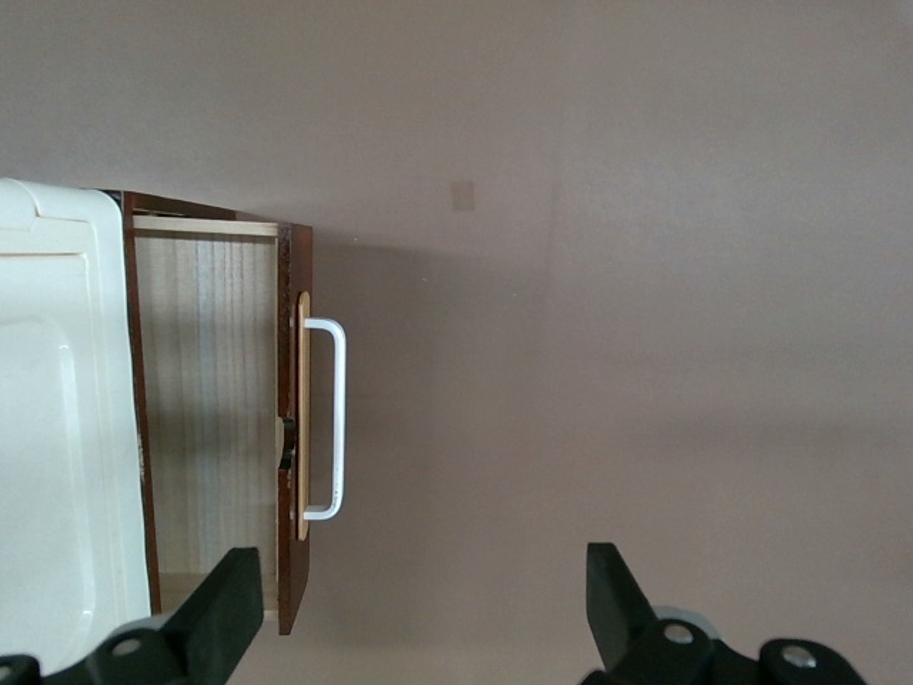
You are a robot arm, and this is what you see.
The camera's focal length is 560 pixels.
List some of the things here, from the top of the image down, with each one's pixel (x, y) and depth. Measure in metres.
brown wooden drawer: [213, 296]; 0.439 m
white plastic tray: [73, 570]; 0.322 m

